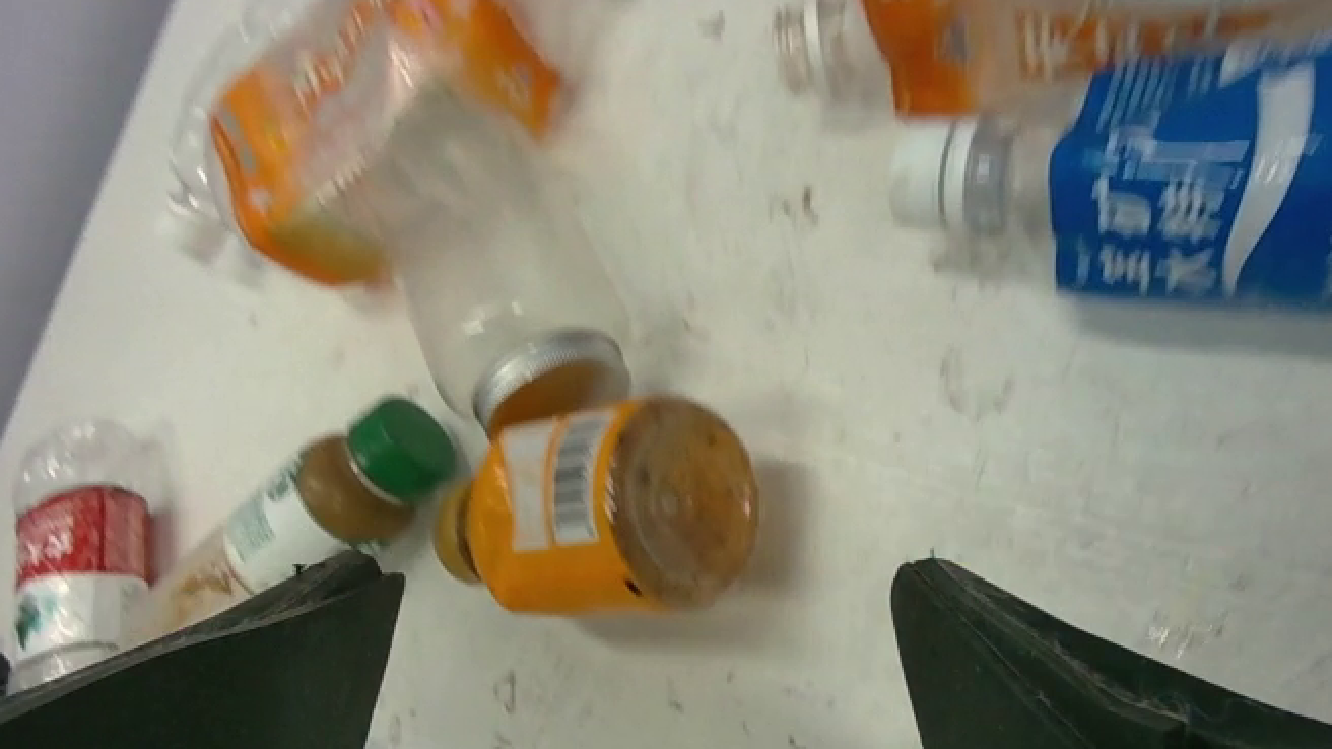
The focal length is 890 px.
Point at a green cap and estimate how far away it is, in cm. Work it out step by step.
Pixel: (398, 443)
Edge pixels: (370, 482), (433, 418)
Apparent size = sqrt((433 - 370)^2 + (482 - 418)^2) = 90 px
Real size: about 3.5 cm
Depth = focal length * real size / apparent size = 890 * 3.5 / 90 = 34.6 cm
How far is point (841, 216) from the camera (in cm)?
30.1
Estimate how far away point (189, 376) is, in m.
0.484
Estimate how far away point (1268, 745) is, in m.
0.068
